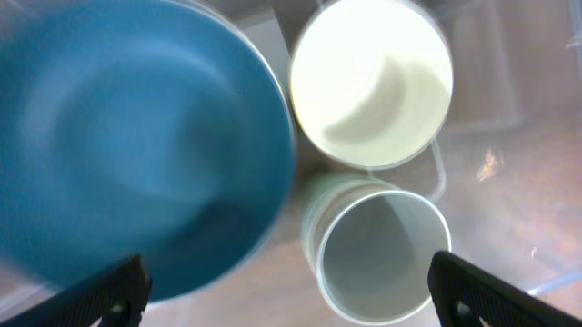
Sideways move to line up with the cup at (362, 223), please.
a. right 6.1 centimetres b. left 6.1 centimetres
a
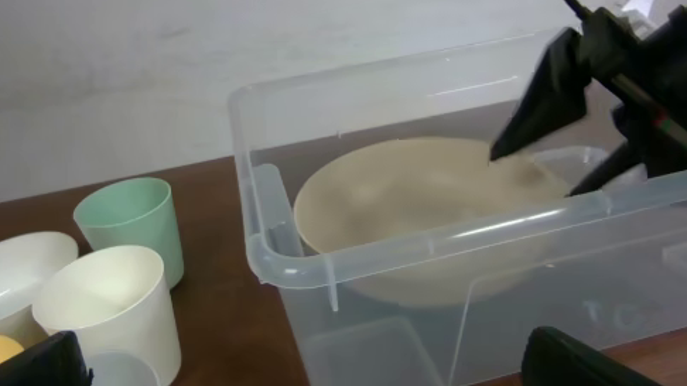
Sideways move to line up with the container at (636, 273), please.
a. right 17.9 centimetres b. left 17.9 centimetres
a
